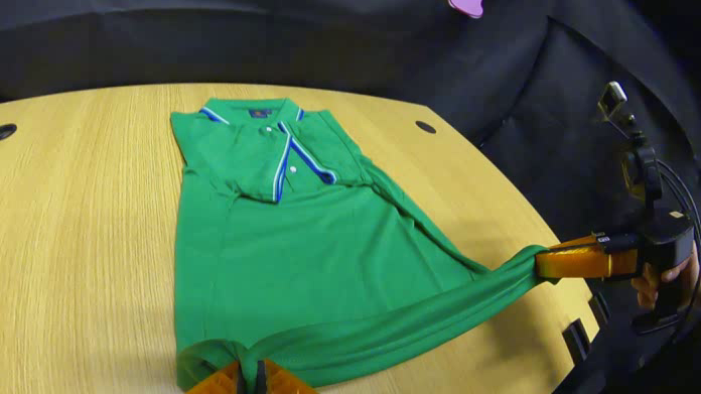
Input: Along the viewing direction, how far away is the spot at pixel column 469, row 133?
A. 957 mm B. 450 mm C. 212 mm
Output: A
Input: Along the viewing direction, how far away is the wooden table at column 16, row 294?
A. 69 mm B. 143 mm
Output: B
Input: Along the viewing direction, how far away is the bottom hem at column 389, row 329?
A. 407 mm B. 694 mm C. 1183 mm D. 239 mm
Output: D
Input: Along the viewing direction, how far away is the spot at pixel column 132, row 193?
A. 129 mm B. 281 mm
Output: B
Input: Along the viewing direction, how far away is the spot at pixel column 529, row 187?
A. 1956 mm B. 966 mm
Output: B
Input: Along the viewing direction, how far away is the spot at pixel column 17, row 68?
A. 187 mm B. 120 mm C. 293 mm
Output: C
